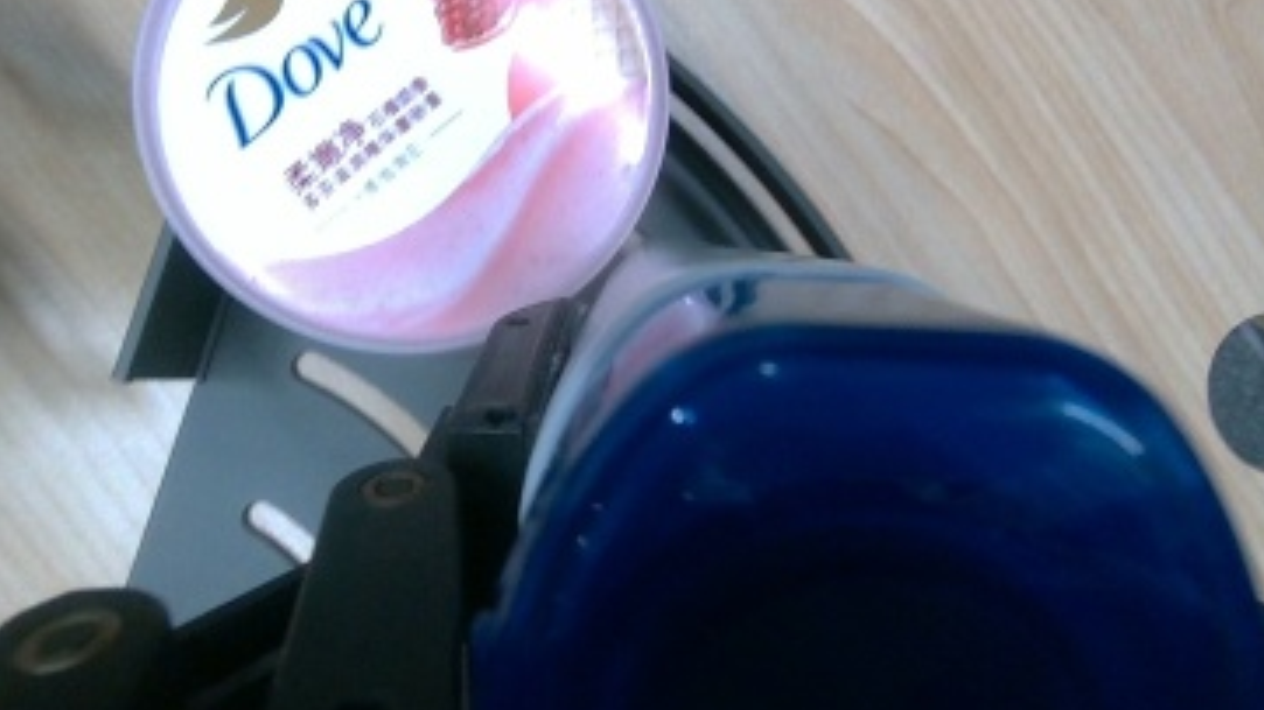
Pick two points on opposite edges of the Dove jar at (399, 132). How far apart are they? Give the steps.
Physical span ≈ 9.3 cm
Edge pixels: (138, 132), (663, 132)
Span in the image = 663 − 138 = 525 px
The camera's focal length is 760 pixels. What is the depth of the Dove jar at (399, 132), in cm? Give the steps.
Distance = focal length × physical span / span in the image = 760 × 9.3 / 525 = 13.5 cm
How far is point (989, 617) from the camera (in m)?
0.067
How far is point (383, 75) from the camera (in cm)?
13.9
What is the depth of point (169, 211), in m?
0.132
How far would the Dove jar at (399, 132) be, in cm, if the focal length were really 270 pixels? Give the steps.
Distance = focal length × physical span / span in the image = 270 × 9.3 / 525 = 4.8 cm
